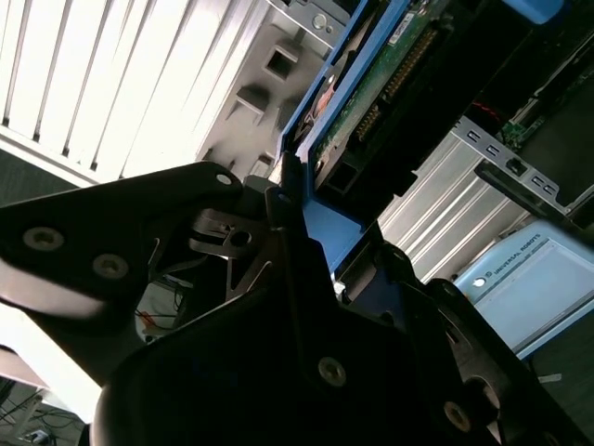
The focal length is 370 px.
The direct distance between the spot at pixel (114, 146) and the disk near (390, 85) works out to 47.3 cm.
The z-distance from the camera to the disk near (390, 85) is 11.6 cm.
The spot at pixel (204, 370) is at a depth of 6.1 cm.
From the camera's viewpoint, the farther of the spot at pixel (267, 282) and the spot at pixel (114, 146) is the spot at pixel (114, 146).
